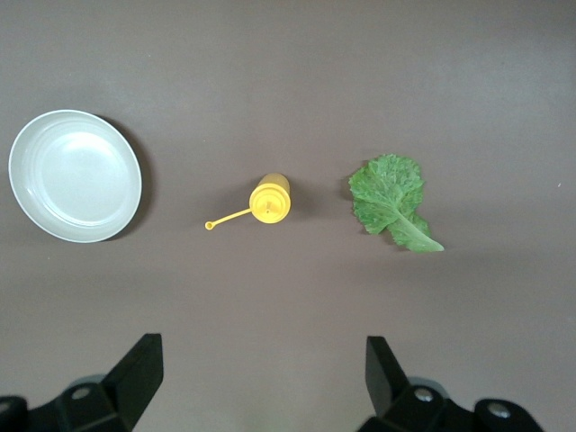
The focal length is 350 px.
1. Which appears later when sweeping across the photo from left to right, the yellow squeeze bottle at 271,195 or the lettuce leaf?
the lettuce leaf
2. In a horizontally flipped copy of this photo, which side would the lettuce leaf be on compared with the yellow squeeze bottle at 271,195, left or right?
left
